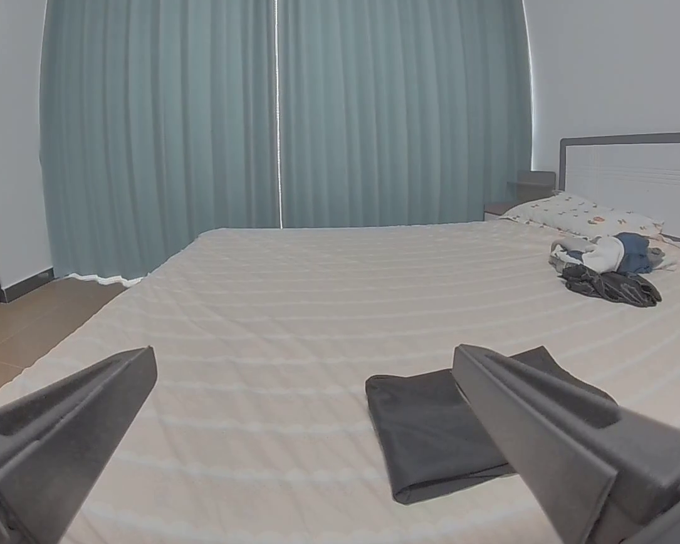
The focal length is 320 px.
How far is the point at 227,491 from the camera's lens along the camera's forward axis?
31.2cm

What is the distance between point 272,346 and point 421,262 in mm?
650

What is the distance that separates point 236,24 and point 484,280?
1829mm

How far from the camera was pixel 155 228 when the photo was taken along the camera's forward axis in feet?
5.874

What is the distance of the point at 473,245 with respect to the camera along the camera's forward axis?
125.8cm

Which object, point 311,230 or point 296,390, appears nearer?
point 296,390

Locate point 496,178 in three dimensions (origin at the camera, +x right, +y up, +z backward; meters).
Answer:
(1.071, 0.582, -2.040)

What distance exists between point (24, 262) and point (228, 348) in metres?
1.967

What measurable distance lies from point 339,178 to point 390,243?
70.3cm

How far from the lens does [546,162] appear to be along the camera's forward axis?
1850mm

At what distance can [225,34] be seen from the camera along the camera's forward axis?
1458 millimetres

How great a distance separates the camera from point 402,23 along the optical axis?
157.4 cm

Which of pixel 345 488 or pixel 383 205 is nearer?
pixel 345 488

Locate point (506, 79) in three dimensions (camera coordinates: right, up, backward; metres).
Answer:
(1.140, 1.194, -1.776)

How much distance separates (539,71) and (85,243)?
3.193 m

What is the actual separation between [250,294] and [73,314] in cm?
136.0

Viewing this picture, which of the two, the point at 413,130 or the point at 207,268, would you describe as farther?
the point at 413,130

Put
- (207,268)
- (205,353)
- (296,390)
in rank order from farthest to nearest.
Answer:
(207,268)
(205,353)
(296,390)

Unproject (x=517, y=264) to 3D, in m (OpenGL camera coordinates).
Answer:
(0.578, 0.004, -1.014)

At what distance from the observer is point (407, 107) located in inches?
69.26

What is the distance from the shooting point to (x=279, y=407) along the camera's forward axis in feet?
1.473

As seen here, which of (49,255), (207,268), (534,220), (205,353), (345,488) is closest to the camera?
(345,488)

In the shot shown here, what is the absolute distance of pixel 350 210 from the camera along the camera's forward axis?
192.9cm
